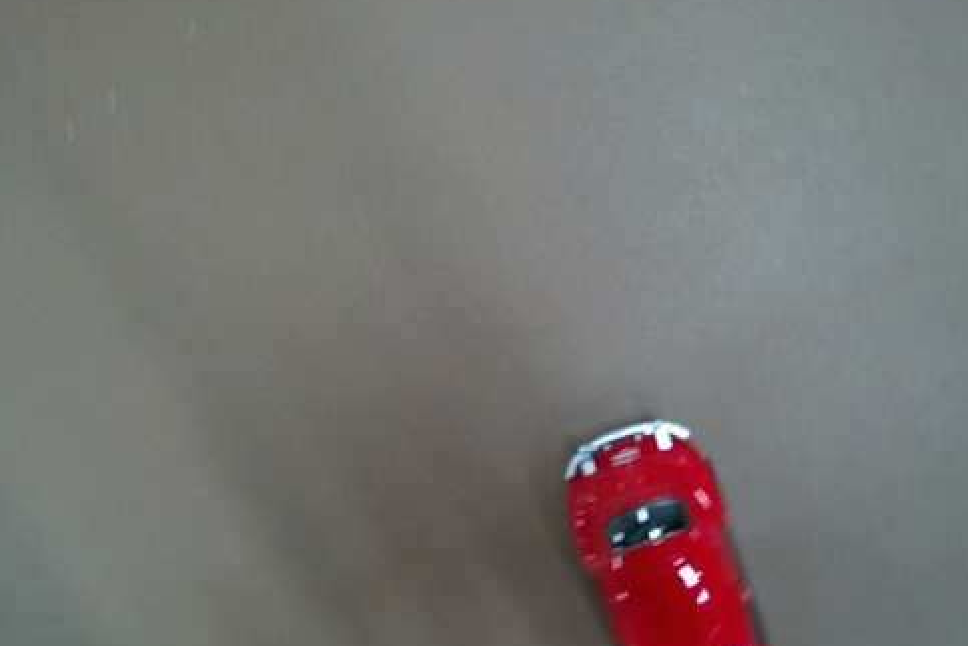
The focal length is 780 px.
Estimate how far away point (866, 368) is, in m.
0.235
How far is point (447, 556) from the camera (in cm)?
25.1
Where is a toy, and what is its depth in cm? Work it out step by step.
Position in the image: (648, 508)
Endpoints: (612, 625), (742, 579)
Apparent span = √((742 - 612)² + (625 - 579)²) = 138 px
Physical span ≈ 4.1 cm
Distance from the camera = focal length × physical span / apparent span = 780 × 4.1 / 138 = 23.2 cm
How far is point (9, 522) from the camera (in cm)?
26.0
